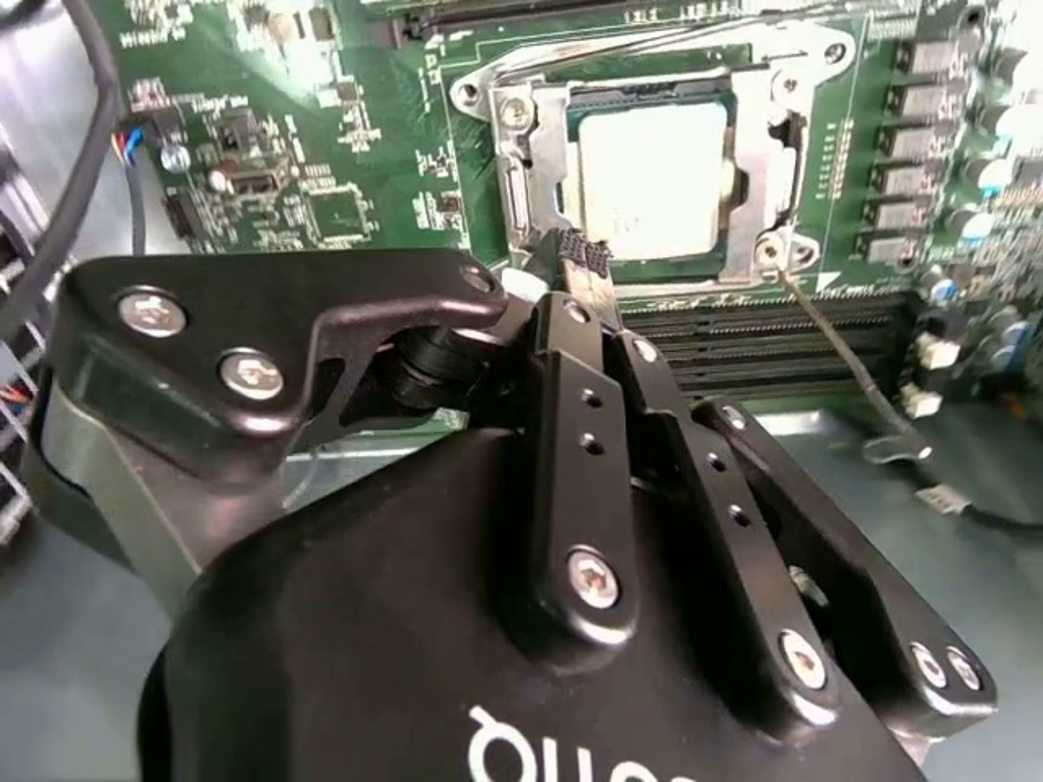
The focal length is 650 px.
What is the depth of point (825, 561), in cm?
10.4
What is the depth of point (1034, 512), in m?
0.19
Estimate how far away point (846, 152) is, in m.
0.18
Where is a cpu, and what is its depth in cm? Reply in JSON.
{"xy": [652, 171], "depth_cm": 17.8}
